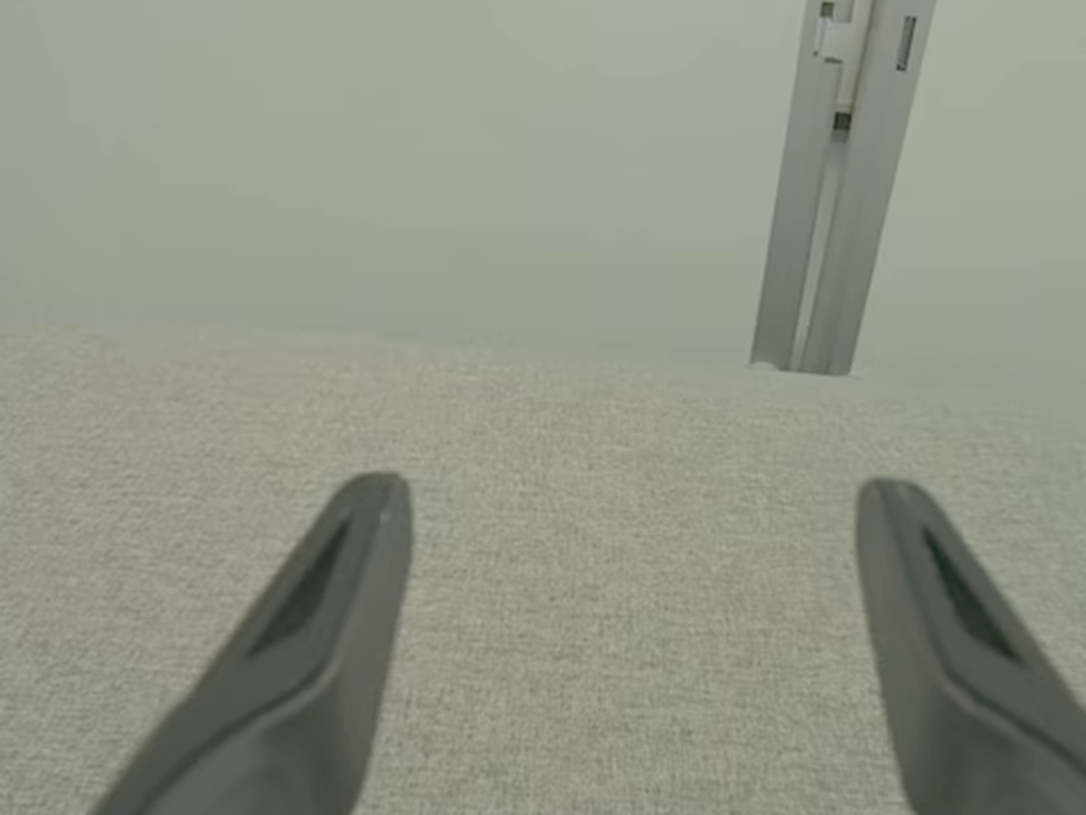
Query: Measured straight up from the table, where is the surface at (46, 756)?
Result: It's 0.000 metres up.
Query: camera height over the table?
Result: It's 0.217 metres up.
